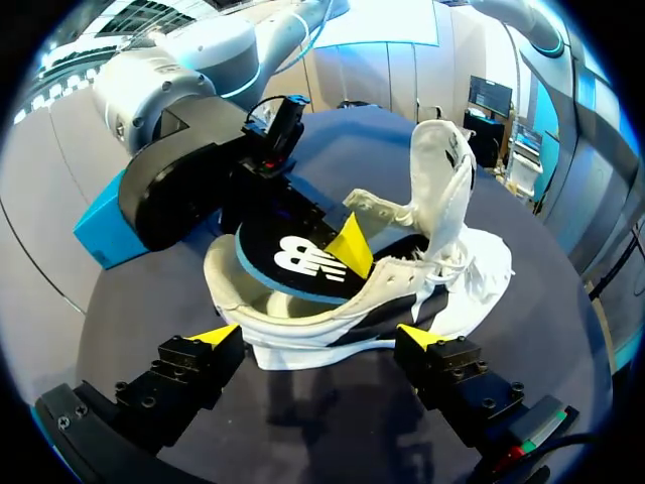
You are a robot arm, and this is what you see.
In this picture, how far from the camera is the insole at <292, 257> (cm)? 12.2
How far is pixel <282, 86> from where the picture was taken (cm)? 166.9
Of pixel <188, 89> and pixel <357, 144>, which has the smaller depth? pixel <188, 89>
Can you see whether pixel <479, 210> or pixel <348, 270> is farther from the camera? pixel <479, 210>
Which is more close to camera, pixel <345, 188> or pixel <407, 290>? pixel <407, 290>
